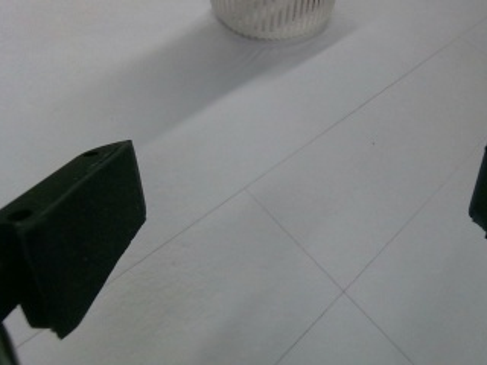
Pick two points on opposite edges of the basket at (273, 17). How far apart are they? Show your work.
Actual size ≈ 10.6 cm
Opposite edges: (219, 20), (329, 20)
Apparent size = 329 − 219 = 110 px
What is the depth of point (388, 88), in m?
0.301
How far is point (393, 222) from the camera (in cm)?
22.9
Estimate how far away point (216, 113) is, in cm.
25.9
